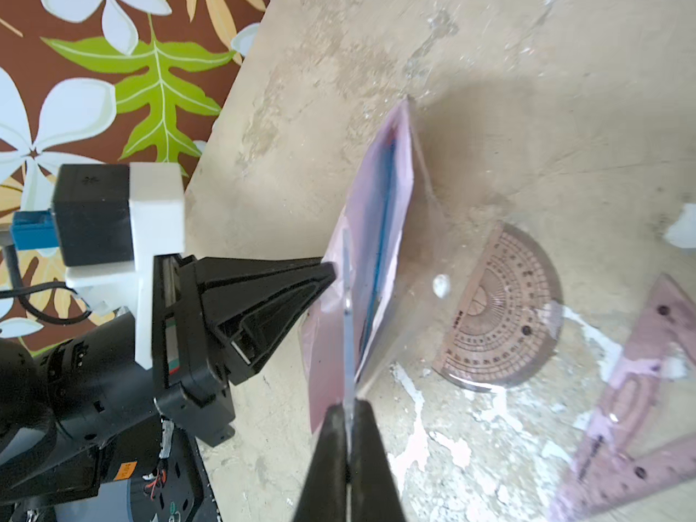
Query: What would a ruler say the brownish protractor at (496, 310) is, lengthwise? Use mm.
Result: 86 mm
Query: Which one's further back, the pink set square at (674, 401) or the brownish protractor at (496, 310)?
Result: The brownish protractor
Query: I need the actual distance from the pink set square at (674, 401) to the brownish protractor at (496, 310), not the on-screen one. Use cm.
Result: 8.3 cm
